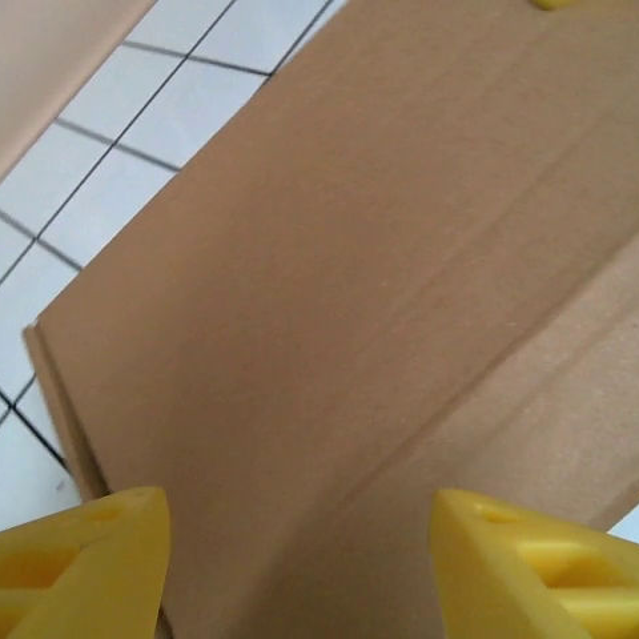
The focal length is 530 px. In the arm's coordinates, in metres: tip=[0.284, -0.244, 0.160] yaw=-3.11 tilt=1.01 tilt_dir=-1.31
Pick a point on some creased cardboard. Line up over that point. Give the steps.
Creased cardboard: pixel (373, 266)
Going straight down, the gripper lands at: (369, 547)
Error right in the image ≈ 0.009 m
Error up in the image ≈ 0.083 m
Image right, in the arm's axes = (cos(yaw), sin(yaw)) = (cos(-3.11), sin(-3.11)) = (-1.000, -0.032)
Image up, in the arm's axes = (-sin(yaw), cos(yaw)) = (0.032, -1.000)
Move = error right * image right + error up * image up = 0.009 * (-1.000, -0.032) + 0.083 * (0.032, -1.000) = (-0.006, -0.083) m
Goal = tip + move = (0.284, -0.244) + (-0.006, -0.083) = (0.278, -0.327) m
Distance to move = sqrt((-0.006)^2 + (-0.083)^2) = 0.083 m
Lined up before the move (within 0.02 m)? 0.083 >= 0.02, so no
